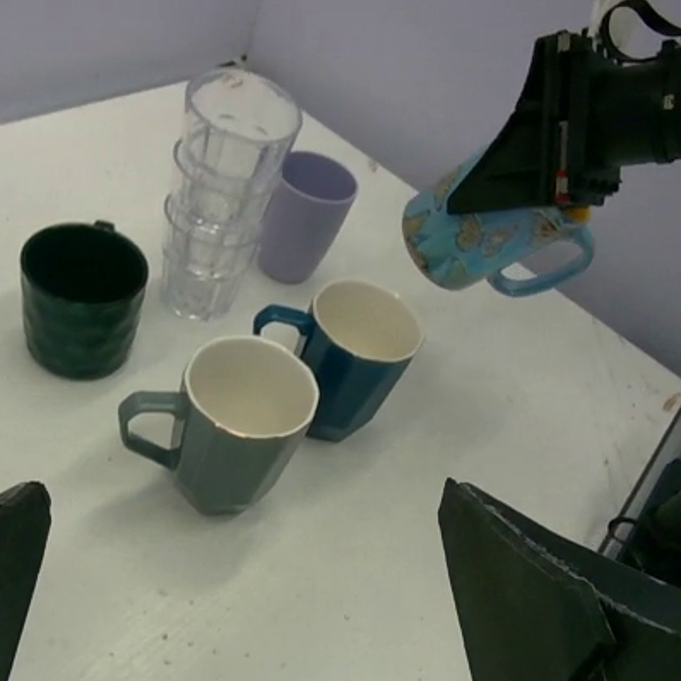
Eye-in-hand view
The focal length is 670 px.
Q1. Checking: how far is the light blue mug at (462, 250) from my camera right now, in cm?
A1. 48.9cm.

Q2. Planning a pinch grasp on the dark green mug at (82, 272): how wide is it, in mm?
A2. 82mm.

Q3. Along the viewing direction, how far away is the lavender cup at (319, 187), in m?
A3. 0.622m.

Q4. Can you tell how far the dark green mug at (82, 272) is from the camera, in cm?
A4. 51.8cm.

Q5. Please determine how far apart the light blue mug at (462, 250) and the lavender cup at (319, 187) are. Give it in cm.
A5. 18.8cm.

